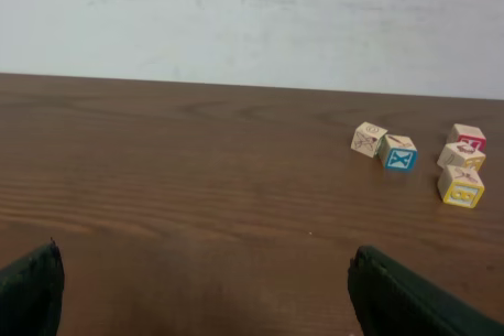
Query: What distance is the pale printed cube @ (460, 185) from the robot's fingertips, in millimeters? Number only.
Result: 367
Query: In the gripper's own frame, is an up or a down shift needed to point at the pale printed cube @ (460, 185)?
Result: down
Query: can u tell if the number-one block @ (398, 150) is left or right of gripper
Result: right
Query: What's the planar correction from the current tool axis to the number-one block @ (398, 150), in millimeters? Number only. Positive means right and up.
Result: [220, -118]
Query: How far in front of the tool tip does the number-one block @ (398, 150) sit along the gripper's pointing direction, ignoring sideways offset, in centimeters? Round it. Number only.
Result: 29
